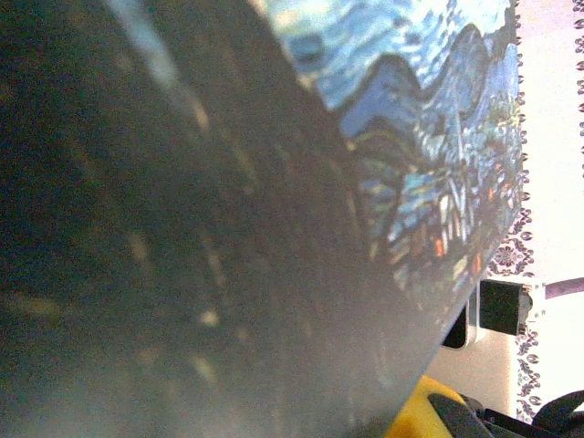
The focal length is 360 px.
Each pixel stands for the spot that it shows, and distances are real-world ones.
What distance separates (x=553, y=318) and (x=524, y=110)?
0.31 m

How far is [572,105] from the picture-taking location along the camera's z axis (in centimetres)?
50.5

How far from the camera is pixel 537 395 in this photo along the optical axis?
1.676ft

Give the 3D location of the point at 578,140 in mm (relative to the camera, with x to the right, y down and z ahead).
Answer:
(412, -116, 500)

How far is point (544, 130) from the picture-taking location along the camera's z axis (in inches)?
20.54

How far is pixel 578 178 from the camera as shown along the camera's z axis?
49.8cm

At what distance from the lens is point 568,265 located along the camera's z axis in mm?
499

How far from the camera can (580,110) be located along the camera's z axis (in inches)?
19.68

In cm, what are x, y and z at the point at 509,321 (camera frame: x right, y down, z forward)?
(10.2, 4.6, 16.3)

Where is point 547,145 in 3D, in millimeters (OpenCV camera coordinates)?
(382, -112, 519)

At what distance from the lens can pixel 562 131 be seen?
510 millimetres

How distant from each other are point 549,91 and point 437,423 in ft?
2.07

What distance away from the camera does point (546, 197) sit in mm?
517

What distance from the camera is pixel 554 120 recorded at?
51.6 cm
